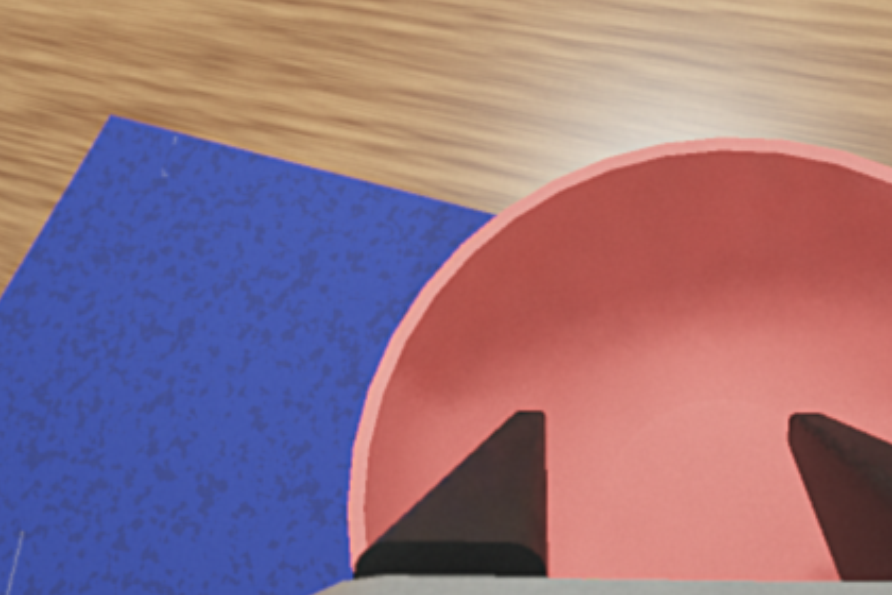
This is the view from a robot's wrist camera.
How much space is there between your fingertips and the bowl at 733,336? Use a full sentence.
From the end effector fingertips to the bowl at 733,336 it is 5.1 centimeters.

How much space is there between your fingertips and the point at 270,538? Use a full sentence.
From the end effector fingertips to the point at 270,538 it is 10.9 centimeters.

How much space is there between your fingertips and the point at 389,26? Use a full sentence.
From the end effector fingertips to the point at 389,26 it is 16.8 centimeters.

